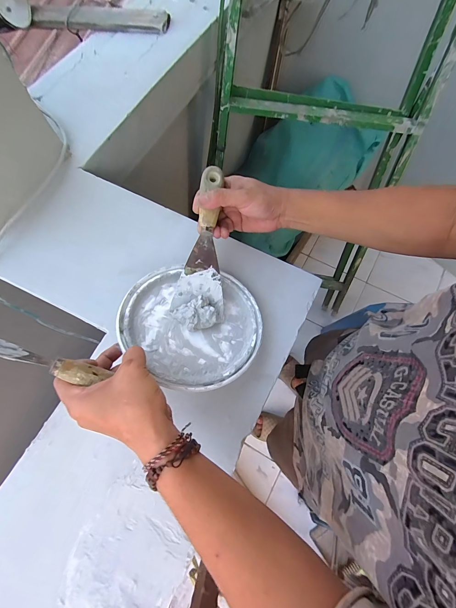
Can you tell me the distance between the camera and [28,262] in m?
0.441

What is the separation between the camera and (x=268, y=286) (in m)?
0.420

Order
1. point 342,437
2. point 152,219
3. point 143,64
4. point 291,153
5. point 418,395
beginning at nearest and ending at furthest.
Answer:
point 418,395
point 342,437
point 152,219
point 143,64
point 291,153

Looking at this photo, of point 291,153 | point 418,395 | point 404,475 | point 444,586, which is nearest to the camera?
point 444,586

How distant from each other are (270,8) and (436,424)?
102.3 centimetres

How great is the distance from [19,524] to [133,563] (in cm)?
13.7

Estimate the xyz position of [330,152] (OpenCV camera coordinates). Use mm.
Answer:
(390, -577, 1099)

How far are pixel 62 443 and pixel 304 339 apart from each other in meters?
1.097

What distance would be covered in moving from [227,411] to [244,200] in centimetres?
26.4

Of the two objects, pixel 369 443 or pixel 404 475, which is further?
pixel 369 443

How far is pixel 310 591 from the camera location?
8.40 inches

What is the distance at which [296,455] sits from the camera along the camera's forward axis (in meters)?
0.519

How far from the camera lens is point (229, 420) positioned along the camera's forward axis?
351mm

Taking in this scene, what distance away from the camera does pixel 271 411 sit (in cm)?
117.2

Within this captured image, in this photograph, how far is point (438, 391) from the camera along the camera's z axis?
0.704ft

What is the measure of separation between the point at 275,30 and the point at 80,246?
88.0 centimetres

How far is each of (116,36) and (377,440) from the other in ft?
2.900

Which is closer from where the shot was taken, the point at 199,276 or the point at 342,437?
the point at 342,437

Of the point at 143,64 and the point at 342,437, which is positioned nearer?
the point at 342,437

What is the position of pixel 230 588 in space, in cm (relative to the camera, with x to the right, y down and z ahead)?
(0.2, 21.1, 21.4)

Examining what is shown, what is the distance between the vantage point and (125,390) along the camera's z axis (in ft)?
0.835

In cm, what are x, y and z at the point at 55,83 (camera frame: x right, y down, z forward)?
(-36.0, -46.2, 60.4)

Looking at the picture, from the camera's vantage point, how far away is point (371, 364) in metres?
0.289
